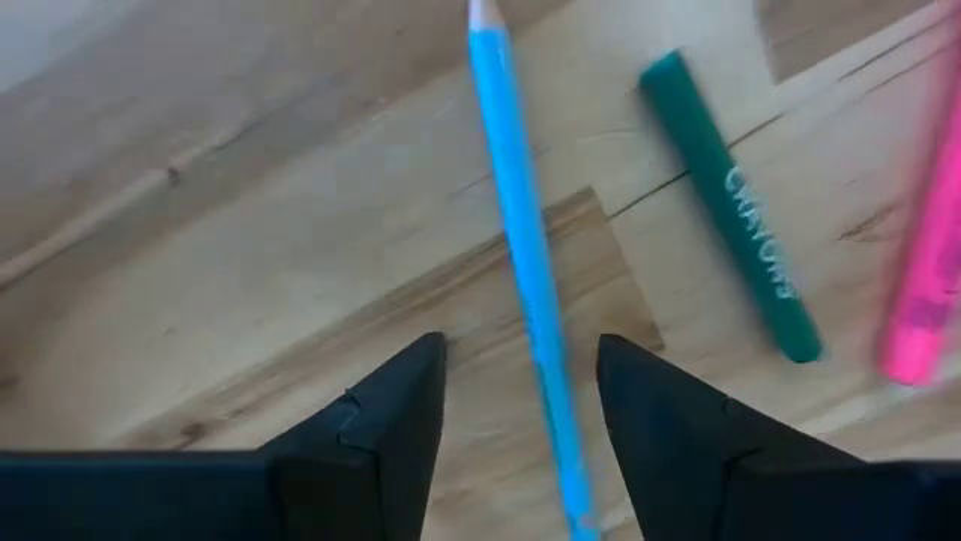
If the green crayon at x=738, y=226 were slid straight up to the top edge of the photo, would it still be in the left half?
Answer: no
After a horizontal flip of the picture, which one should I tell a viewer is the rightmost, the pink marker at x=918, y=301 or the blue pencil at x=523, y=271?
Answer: the blue pencil
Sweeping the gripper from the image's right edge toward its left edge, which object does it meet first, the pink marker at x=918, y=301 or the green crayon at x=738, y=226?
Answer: the pink marker
